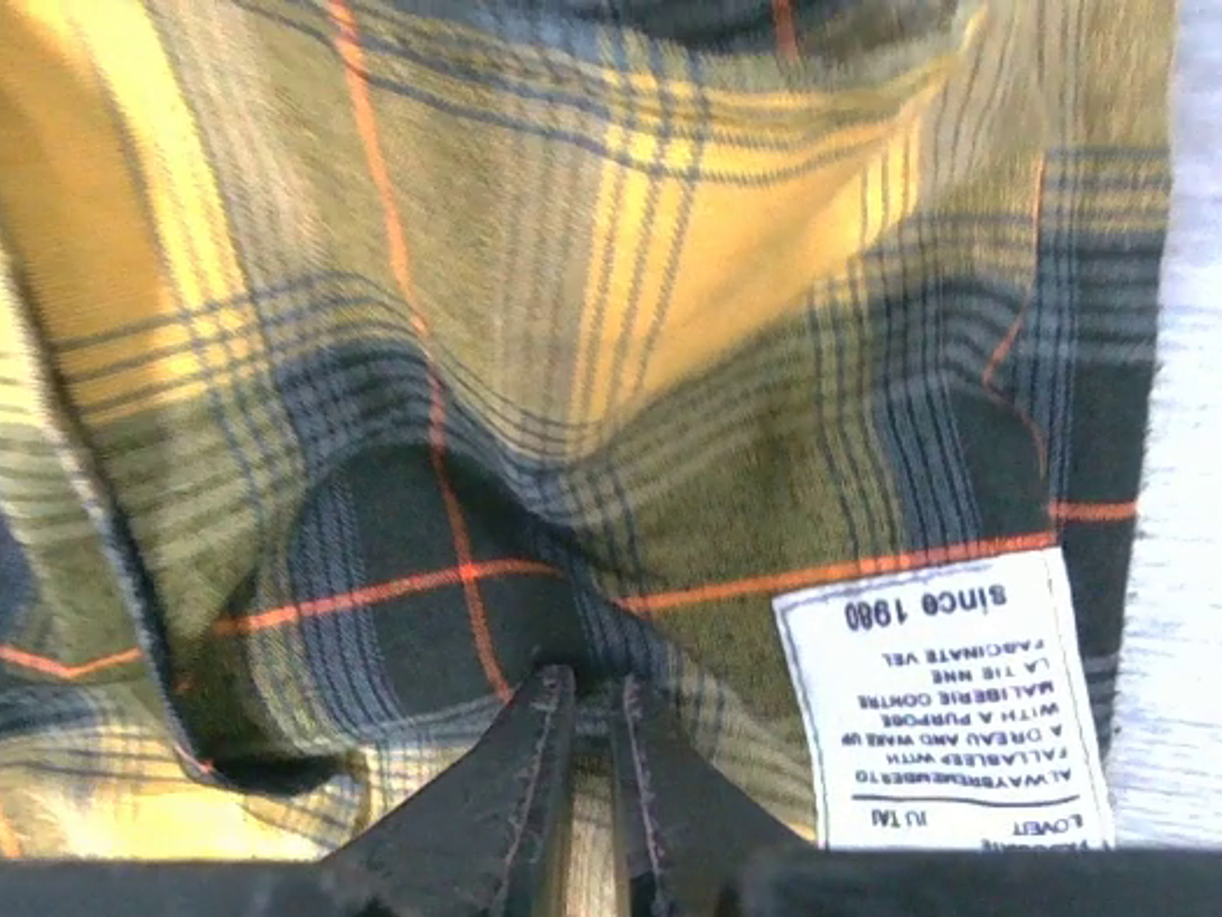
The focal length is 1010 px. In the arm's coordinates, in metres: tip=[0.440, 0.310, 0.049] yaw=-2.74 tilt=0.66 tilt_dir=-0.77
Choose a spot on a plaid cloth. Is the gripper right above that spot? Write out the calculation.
Plaid cloth: at (281, 362)
Spot straight below the gripper: (588, 693)
Gap right in the image ≈ -0.044 m
Gap up in the image ≈ 0.048 m
Image right, in the arm's axes = (cos(yaw), sin(yaw)) = (cos(-2.74), sin(-2.74)) = (-0.920, -0.391)
Image up, in the arm's axes = (-sin(yaw), cos(yaw)) = (0.391, -0.920)
Move = gap right · image right + gap up · image up = -0.044 · (-0.920, -0.391) + 0.048 · (0.391, -0.920) = (0.059, -0.027) m
New position = tip + move = (0.440, 0.310) + (0.059, -0.027) = (0.499, 0.283) m
Length of the move = √(0.059² + (-0.027)²) = 0.065 m
Lined up (within 0.02 m)? 0.065 ≥ 0.02, so no
